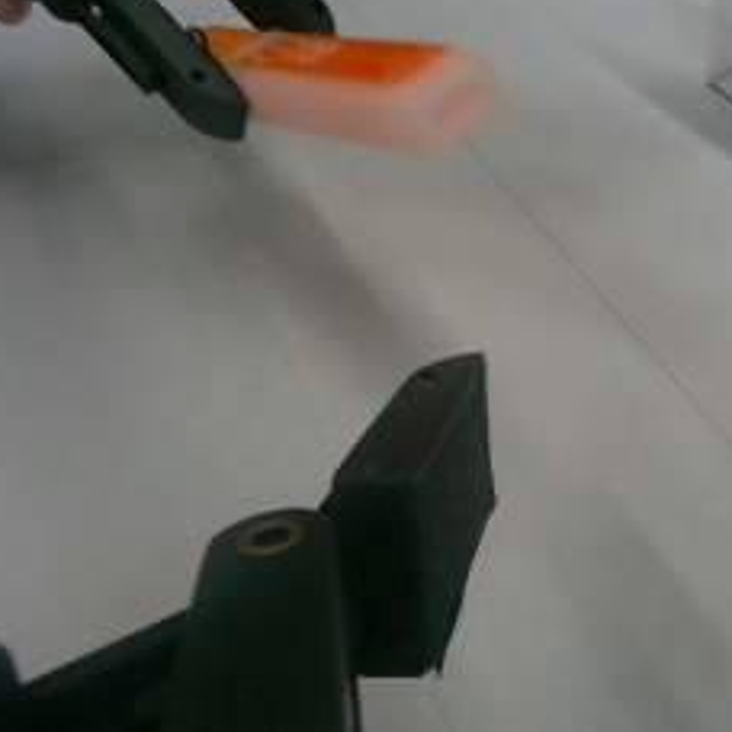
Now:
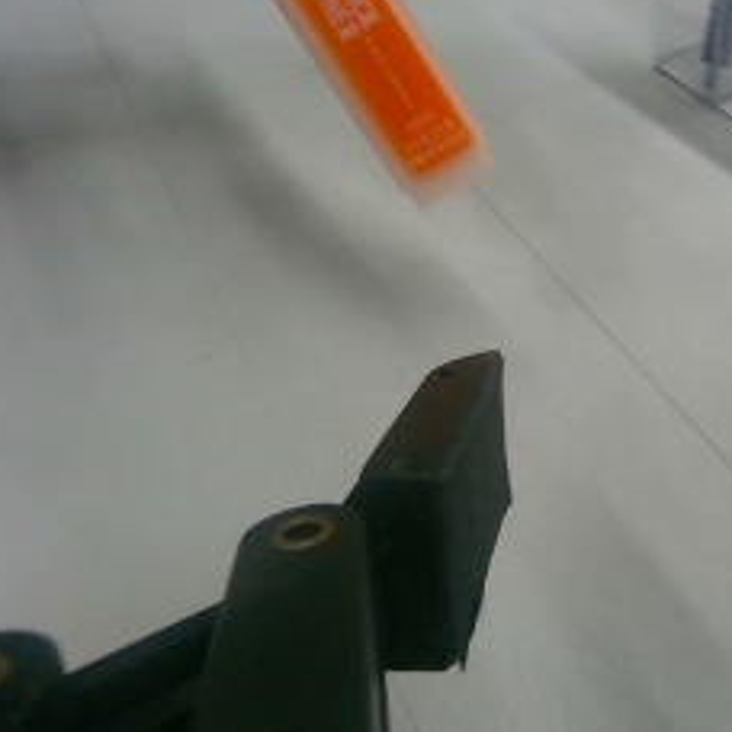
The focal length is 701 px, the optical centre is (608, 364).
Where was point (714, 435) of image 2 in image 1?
out of view
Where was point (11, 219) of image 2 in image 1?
[66, 229]
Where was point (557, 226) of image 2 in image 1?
[606, 248]
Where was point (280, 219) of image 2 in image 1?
[327, 235]
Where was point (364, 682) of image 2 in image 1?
on the gripper
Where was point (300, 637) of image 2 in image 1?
on the gripper
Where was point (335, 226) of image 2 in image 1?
[381, 243]
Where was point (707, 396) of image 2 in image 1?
out of view
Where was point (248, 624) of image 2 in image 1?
on the gripper
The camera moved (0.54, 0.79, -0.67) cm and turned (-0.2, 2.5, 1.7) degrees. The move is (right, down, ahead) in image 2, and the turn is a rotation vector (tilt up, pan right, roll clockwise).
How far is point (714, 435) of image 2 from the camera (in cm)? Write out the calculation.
Match in image 1: out of view, so can't triangulate
Depth by eye ≈ 18.3 cm
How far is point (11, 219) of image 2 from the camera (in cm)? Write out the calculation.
Match in image 1: (66, 229)
Lens distortion: too large to triangulate
Depth by eye ≈ 24.6 cm
